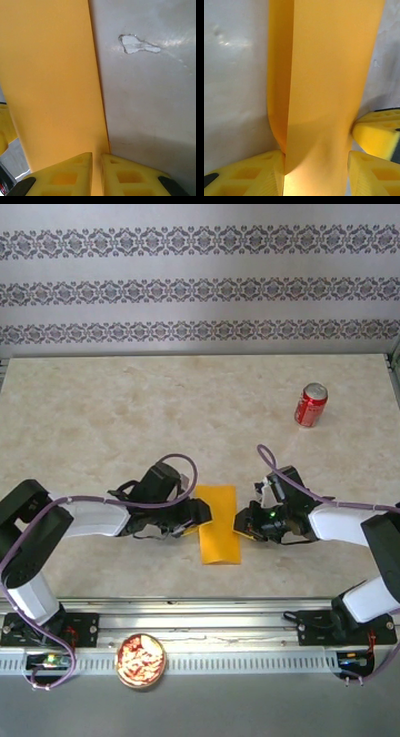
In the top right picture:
Along the viewing direction, how far away is the paper at x=326, y=82?

approx. 100 mm

Verify: TCP axis passes within 20 mm of the paper at x=326, y=82. Answer yes or no.

no

